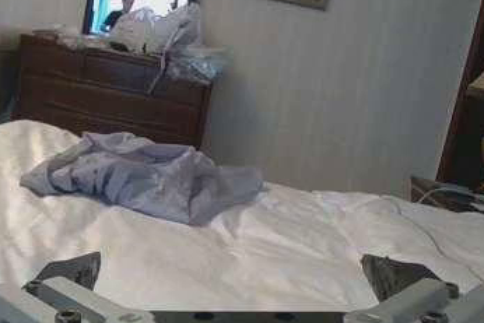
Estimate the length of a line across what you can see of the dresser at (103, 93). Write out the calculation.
Actual size ≈ 112.9 cm
Opposite edges: (19, 78), (206, 112)
Apparent size = sqrt((206 - 19)^2 + (112 - 78)^2) = 190 px
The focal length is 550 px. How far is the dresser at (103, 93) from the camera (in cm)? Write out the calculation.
Depth = focal length * actual size / apparent size = 550 * 112.9 / 190 = 326.8 cm
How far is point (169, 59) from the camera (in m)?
3.166
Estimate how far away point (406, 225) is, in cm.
128.3
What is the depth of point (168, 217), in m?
1.157
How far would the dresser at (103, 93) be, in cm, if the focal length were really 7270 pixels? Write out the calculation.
Depth = focal length * actual size / apparent size = 7270 * 112.9 / 190 = 4319.9 cm
